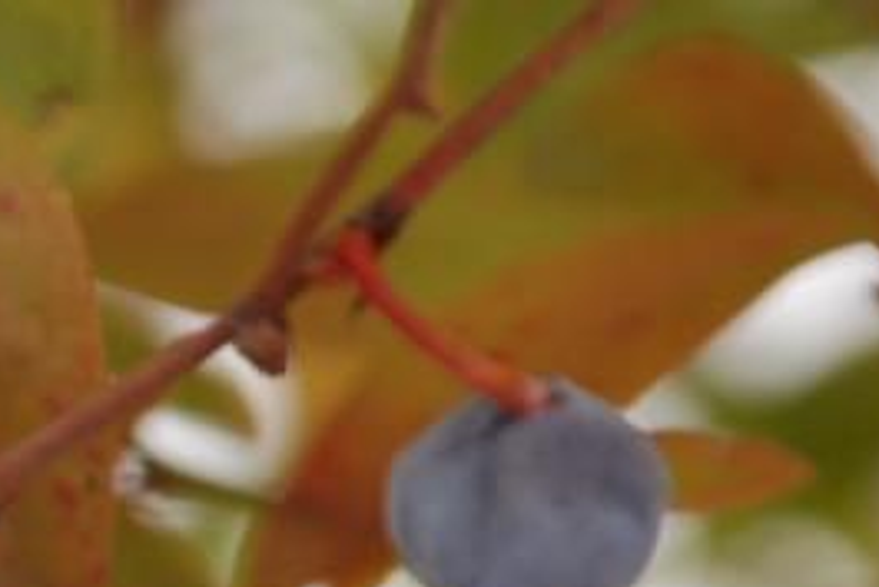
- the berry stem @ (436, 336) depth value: 18.2cm
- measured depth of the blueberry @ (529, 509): 18.6cm
